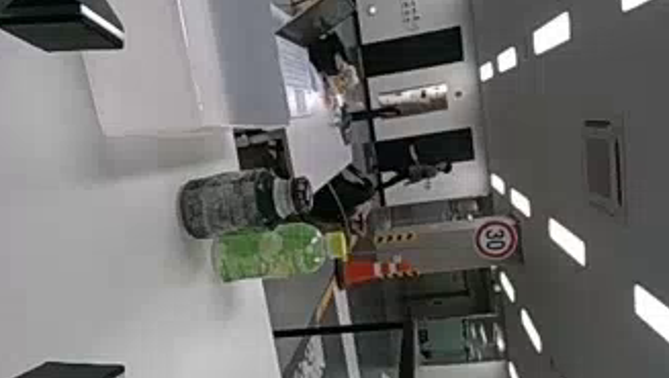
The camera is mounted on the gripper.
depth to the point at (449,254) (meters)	5.7
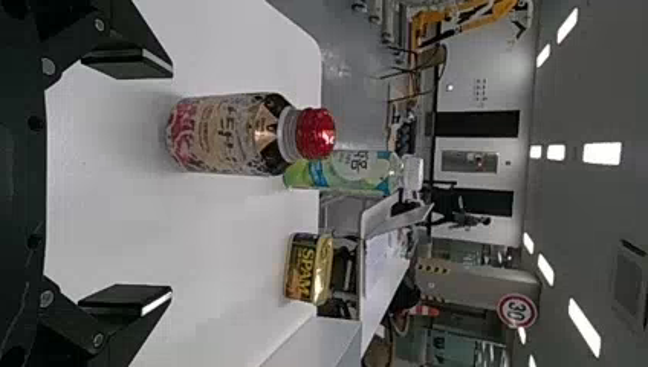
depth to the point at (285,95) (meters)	0.4
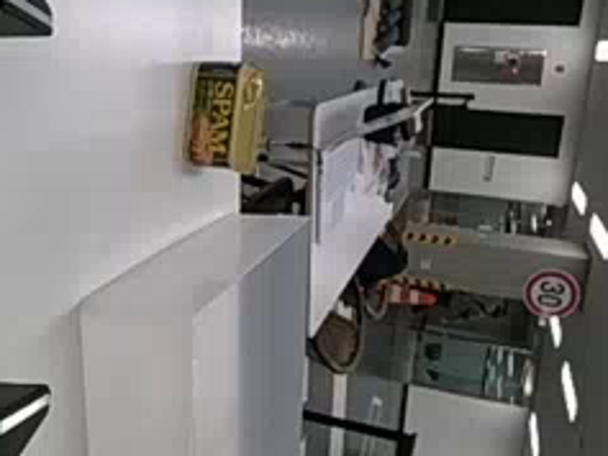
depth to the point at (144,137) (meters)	0.4
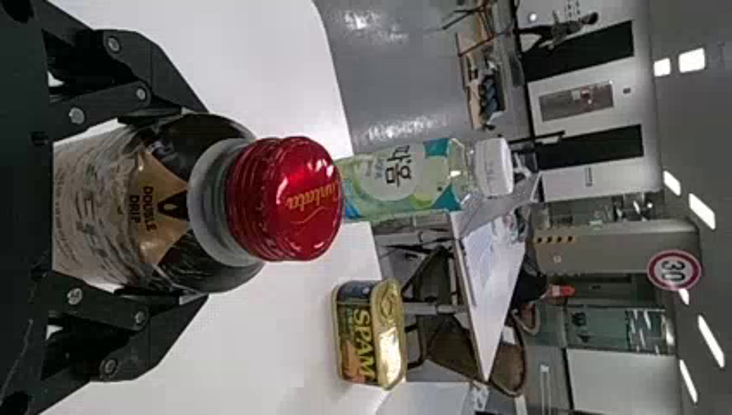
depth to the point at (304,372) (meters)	0.3
